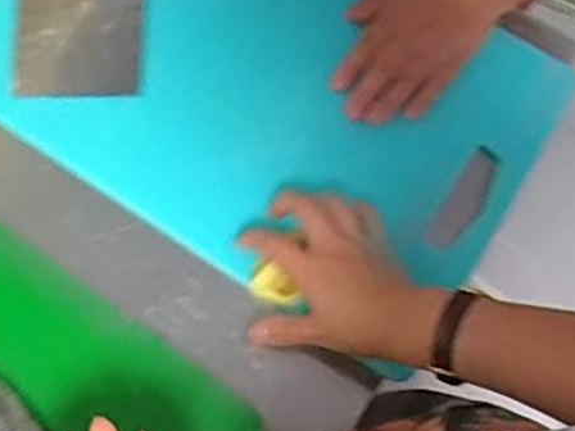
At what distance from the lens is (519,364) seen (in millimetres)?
458

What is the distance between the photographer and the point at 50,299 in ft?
1.90

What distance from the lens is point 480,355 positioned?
0.47 meters

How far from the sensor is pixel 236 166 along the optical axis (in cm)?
62.2

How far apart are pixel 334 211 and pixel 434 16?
18.1 centimetres

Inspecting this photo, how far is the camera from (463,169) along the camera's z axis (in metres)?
0.64

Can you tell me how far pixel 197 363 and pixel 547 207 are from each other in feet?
3.76

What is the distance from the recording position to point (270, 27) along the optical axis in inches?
25.26

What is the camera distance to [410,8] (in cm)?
62.1

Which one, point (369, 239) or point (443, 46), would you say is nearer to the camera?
point (369, 239)

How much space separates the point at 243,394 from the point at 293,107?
224 mm

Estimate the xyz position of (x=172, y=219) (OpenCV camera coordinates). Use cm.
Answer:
(-8.9, 0.3, 60.4)

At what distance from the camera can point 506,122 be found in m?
0.64

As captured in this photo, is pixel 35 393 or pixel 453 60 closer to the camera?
pixel 35 393

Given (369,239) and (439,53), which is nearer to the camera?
(369,239)

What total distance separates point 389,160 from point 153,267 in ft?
0.66

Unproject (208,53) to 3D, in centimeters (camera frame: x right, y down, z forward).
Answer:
(-6.5, -13.2, 63.9)

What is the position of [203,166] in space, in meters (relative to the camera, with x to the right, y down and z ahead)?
(-0.067, -0.039, 0.621)

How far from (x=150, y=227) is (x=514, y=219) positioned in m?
1.14

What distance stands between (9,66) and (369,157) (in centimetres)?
29.5

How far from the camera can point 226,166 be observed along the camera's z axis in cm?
62.2
